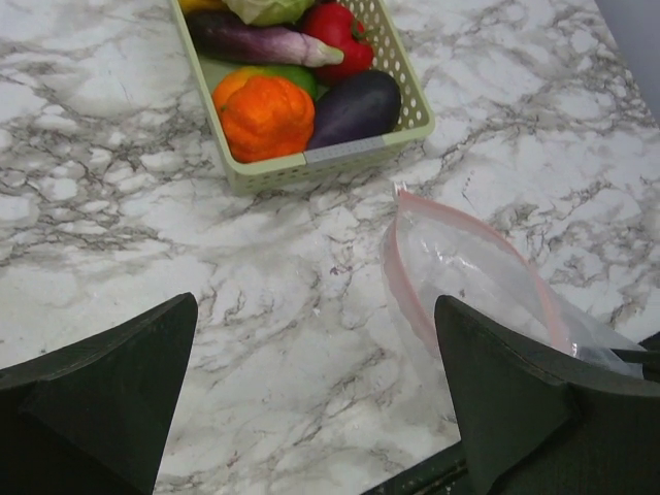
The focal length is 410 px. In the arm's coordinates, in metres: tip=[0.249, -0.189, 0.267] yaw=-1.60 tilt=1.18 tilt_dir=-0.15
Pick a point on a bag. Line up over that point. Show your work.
Bag: at (438, 252)
Where the gripper would land: (250, 345)
Gap right in the picture: about 0.203 m
Gap up in the picture: about 0.106 m
Picture right, in the arm's axes = (cos(yaw), sin(yaw)) = (cos(-1.60), sin(-1.60)) = (-0.029, -1.000)
Picture up, in the arm's axes = (-sin(yaw), cos(yaw)) = (1.000, -0.029)
Move = gap right * picture right + gap up * picture up = 0.203 * (-0.029, -1.000) + 0.106 * (1.000, -0.029) = (0.100, -0.206) m
Target = tip + move = (0.249, -0.189) + (0.100, -0.206) = (0.349, -0.395) m
Distance to move = sqrt(0.100^2 + (-0.206)^2) = 0.229 m
Lined up already (within 0.02 m)? 0.229 >= 0.02, so no
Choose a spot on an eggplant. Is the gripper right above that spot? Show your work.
Eggplant: at (358, 108)
Where the gripper would land: (250, 345)
Gap right in the picture: about 0.084 m
Gap up in the picture: about 0.222 m
Picture right, in the arm's axes = (cos(yaw), sin(yaw)) = (cos(-1.60), sin(-1.60)) = (-0.029, -1.000)
Picture up, in the arm's axes = (-sin(yaw), cos(yaw)) = (1.000, -0.029)
Move = gap right * picture right + gap up * picture up = 0.084 * (-0.029, -1.000) + 0.222 * (1.000, -0.029) = (0.220, -0.090) m
Target = tip + move = (0.249, -0.189) + (0.220, -0.090) = (0.469, -0.279) m
Distance to move = sqrt(0.220^2 + (-0.090)^2) = 0.238 m
Lined up (within 0.02 m)? 0.238 >= 0.02, so no
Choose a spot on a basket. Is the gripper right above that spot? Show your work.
Basket: at (367, 152)
Where the gripper would land: (250, 345)
Gap right in the picture: about 0.089 m
Gap up in the picture: about 0.172 m
Picture right, in the arm's axes = (cos(yaw), sin(yaw)) = (cos(-1.60), sin(-1.60)) = (-0.029, -1.000)
Picture up, in the arm's axes = (-sin(yaw), cos(yaw)) = (1.000, -0.029)
Move = gap right * picture right + gap up * picture up = 0.089 * (-0.029, -1.000) + 0.172 * (1.000, -0.029) = (0.169, -0.094) m
Target = tip + move = (0.249, -0.189) + (0.169, -0.094) = (0.418, -0.283) m
Distance to move = sqrt(0.169^2 + (-0.094)^2) = 0.193 m
Lined up (within 0.02 m)? 0.193 >= 0.02, so no
